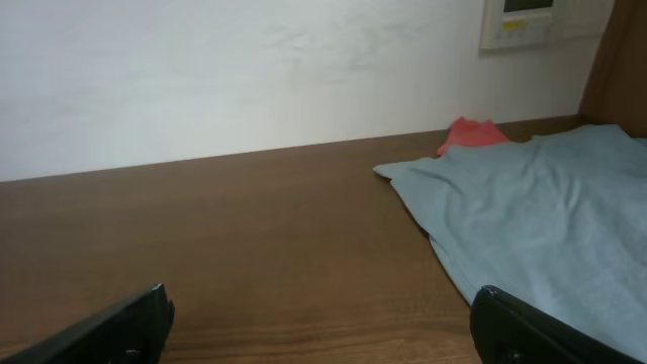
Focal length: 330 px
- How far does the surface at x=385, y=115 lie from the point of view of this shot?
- Approximately 61.6 cm.
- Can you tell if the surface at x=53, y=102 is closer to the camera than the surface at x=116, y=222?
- No.
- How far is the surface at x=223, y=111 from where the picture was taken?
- Approximately 58.8 cm.
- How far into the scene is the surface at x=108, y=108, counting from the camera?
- Approximately 56.8 cm.
